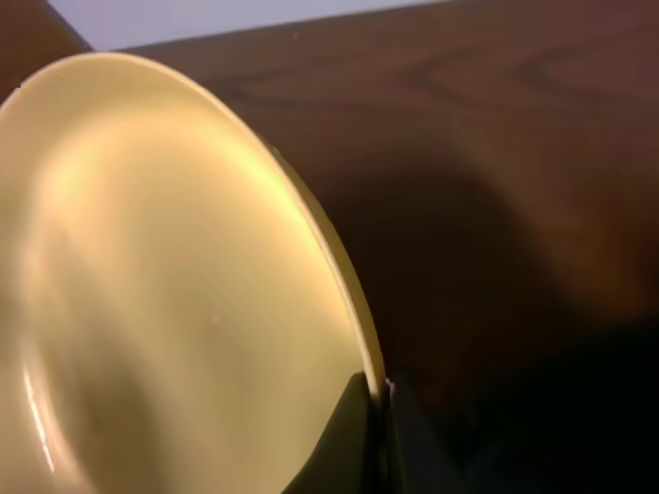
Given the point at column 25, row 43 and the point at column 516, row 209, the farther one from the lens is the point at column 25, row 43.
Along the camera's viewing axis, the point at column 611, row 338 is 19.8 centimeters out.
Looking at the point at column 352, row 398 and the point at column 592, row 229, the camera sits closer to the point at column 352, row 398.
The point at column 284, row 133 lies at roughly 38.9 centimeters from the camera.
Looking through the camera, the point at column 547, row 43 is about 31.0 centimeters away.
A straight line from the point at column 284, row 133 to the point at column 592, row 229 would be 25.7 centimeters long.
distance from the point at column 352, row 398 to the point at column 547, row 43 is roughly 32.9 centimeters
